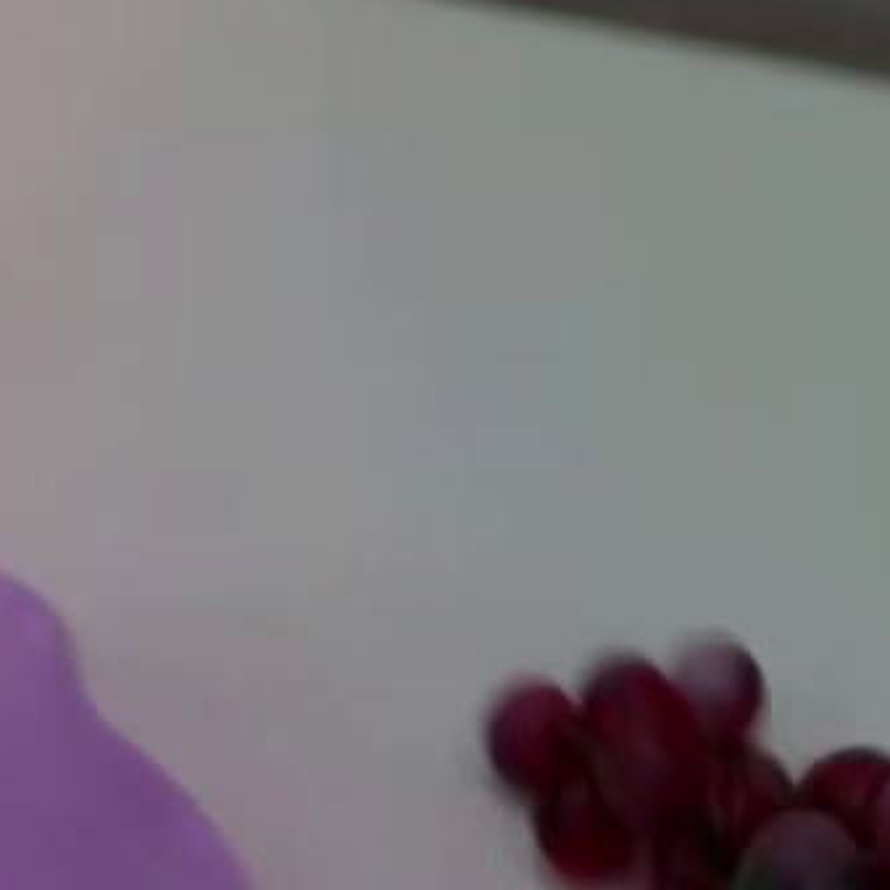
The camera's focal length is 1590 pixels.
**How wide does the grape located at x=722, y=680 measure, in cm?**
1.5

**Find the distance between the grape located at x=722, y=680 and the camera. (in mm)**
314

